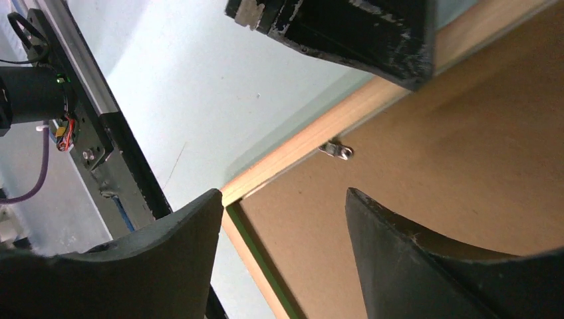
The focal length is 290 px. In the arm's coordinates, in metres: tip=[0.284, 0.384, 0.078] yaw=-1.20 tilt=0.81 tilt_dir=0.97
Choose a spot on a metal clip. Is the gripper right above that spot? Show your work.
Metal clip: pixel (334, 149)
Going straight down, the gripper lands at: (321, 171)
Offset right in the picture ≈ 0.010 m
Offset up in the picture ≈ 0.017 m
Picture right, in the arm's axes = (cos(yaw), sin(yaw)) = (cos(-1.20), sin(-1.20)) = (0.362, -0.932)
Picture up, in the arm's axes = (-sin(yaw), cos(yaw)) = (0.932, 0.362)
Move = offset right * picture right + offset up * picture up = 0.010 * (0.362, -0.932) + 0.017 * (0.932, 0.362) = (0.019, -0.003) m
Goal = tip + move = (0.284, 0.384) + (0.019, -0.003) = (0.303, 0.381) m
Distance to move = sqrt(0.019^2 + (-0.003)^2) = 0.019 m
Lined up (within 0.02 m)? 0.019 < 0.02, so yes
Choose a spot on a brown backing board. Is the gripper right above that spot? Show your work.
Brown backing board: pixel (457, 162)
Going straight down, the gripper lands at: (321, 171)
Offset right in the picture ≈ 0.077 m
Offset up in the picture ≈ 0.016 m
Picture right, in the arm's axes = (cos(yaw), sin(yaw)) = (cos(-1.20), sin(-1.20)) = (0.362, -0.932)
Picture up, in the arm's axes = (-sin(yaw), cos(yaw)) = (0.932, 0.362)
Move = offset right * picture right + offset up * picture up = 0.077 * (0.362, -0.932) + 0.016 * (0.932, 0.362) = (0.043, -0.066) m
Goal = tip + move = (0.284, 0.384) + (0.043, -0.066) = (0.327, 0.318) m
Distance to move = sqrt(0.043^2 + (-0.066)^2) = 0.079 m
Lined up (within 0.02 m)? 0.079 >= 0.02, so no
